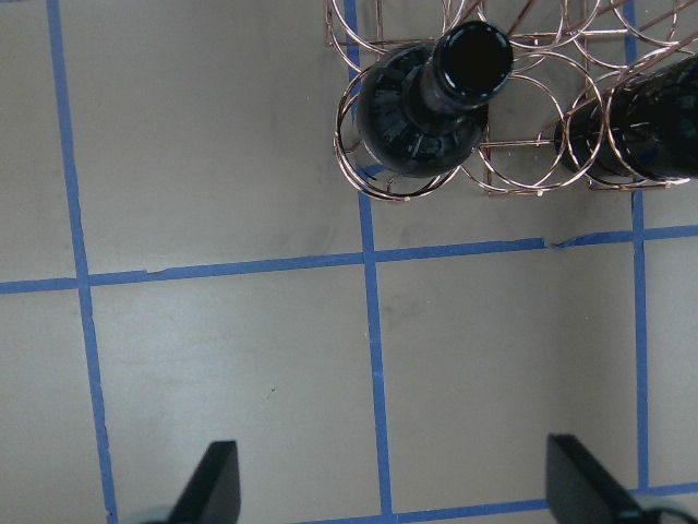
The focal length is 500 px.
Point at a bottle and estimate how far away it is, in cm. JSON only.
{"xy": [425, 95], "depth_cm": 20.8}
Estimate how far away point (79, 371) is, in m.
0.435
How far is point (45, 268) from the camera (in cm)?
42.7
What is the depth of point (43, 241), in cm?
42.5
